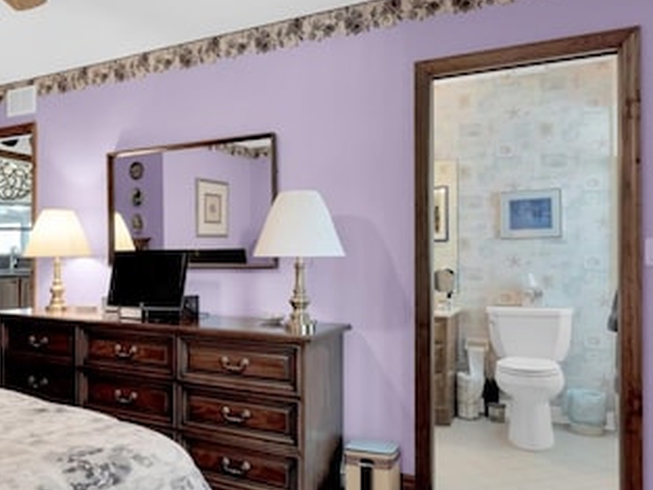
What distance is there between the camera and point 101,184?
3644mm

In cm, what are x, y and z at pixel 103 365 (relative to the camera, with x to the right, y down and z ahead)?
(-114, 62, 286)

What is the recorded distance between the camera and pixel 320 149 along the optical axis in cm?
306

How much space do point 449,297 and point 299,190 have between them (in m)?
2.08

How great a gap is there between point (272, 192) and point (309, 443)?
1.29 meters

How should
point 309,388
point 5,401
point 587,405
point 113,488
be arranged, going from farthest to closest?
point 587,405
point 309,388
point 5,401
point 113,488

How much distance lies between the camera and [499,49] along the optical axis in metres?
2.79

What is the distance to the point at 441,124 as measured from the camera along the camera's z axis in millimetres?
4725

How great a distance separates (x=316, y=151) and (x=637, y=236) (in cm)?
144

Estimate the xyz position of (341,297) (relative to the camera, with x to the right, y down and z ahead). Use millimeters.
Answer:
(52, 262, 3015)

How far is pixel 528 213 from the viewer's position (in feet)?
14.9

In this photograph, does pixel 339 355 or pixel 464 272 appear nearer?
pixel 339 355

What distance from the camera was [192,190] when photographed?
3322 mm

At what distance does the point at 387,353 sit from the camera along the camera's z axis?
2933mm

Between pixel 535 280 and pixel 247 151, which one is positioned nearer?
pixel 247 151

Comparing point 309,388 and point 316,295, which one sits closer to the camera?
point 309,388

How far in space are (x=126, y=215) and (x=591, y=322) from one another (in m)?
3.25

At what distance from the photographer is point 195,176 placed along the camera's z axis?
3329 mm

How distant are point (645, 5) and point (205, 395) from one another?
2.46 meters

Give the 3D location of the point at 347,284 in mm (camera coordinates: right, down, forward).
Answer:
(82, 198, 3005)

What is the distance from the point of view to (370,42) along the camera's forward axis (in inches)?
117

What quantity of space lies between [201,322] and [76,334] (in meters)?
0.68

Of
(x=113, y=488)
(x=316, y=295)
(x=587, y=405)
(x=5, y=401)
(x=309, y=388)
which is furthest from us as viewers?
(x=587, y=405)
